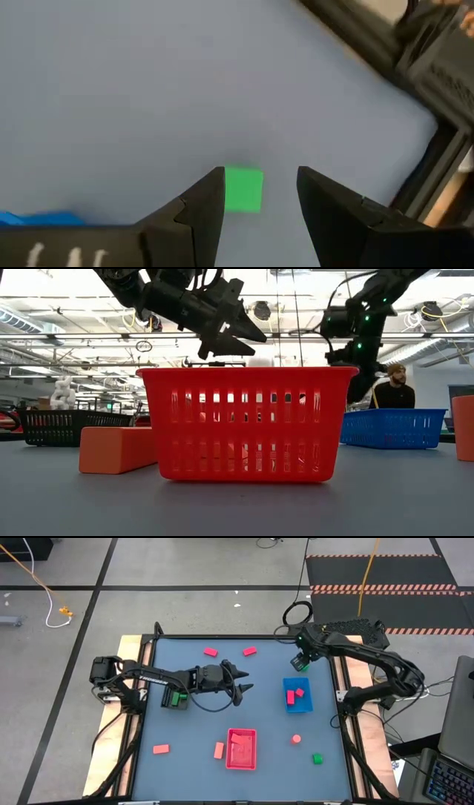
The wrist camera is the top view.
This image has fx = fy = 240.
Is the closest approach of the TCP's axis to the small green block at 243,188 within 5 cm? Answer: Yes
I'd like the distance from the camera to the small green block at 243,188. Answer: 15.4 cm
